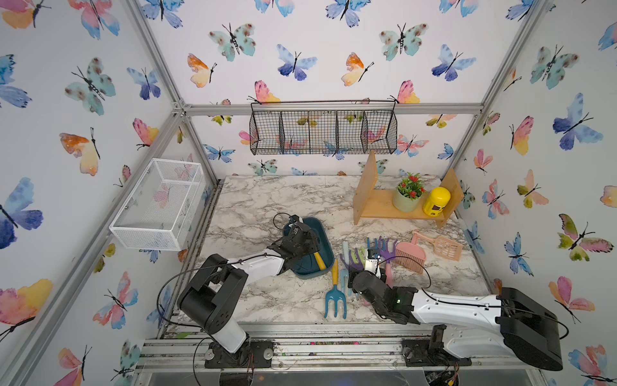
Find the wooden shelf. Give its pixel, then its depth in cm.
(369, 202), 104.7 cm
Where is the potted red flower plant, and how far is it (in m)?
(409, 192), 0.921 m
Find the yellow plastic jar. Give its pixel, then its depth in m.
(440, 197), 0.923 m
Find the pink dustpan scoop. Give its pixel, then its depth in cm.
(452, 250), 98.2 cm
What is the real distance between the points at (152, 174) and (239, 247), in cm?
41.2
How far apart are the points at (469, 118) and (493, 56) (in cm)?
22.7
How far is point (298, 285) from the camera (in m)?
0.894
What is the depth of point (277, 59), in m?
0.841
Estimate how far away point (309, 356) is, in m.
0.755
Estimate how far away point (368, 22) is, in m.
0.764
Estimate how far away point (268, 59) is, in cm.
84.2
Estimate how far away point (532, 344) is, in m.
0.413
